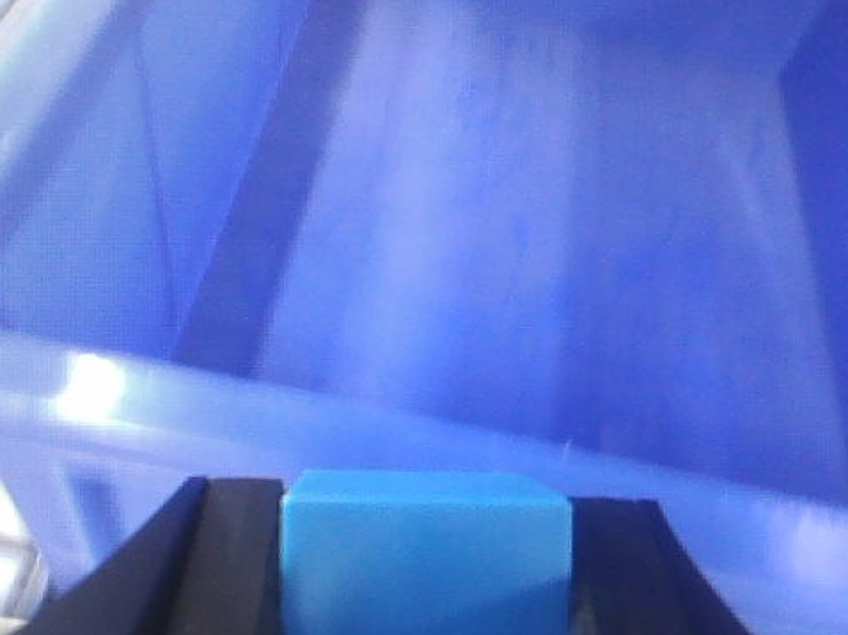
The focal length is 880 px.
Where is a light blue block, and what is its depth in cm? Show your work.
Location: (424, 580)
Edges: (288, 632), (565, 632)
Size in pixels = 565 − 288 = 277 px
Physical size ≈ 3.1 cm
Depth = focal length × physical size / size in pixels = 880 × 3.1 / 277 = 9.8 cm
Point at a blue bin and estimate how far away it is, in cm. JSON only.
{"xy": [634, 236], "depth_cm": 47.8}
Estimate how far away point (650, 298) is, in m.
0.451
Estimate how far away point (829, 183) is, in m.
0.494
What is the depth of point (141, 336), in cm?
33.0
